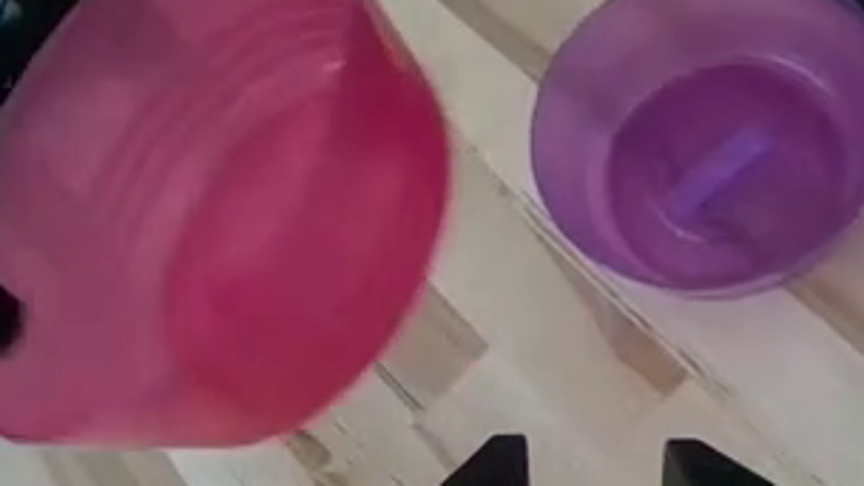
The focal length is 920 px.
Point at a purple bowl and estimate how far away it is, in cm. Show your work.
Location: (717, 98)
Edges: (600, 9), (831, 240)
Apparent size = sqrt((831 - 600)^2 + (240 - 9)^2) = 327 px
Actual size ≈ 12.3 cm
Distance = focal length * actual size / apparent size = 920 * 12.3 / 327 = 34.6 cm
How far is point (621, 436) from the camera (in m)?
0.328
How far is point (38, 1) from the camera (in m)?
0.482
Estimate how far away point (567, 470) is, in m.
0.332
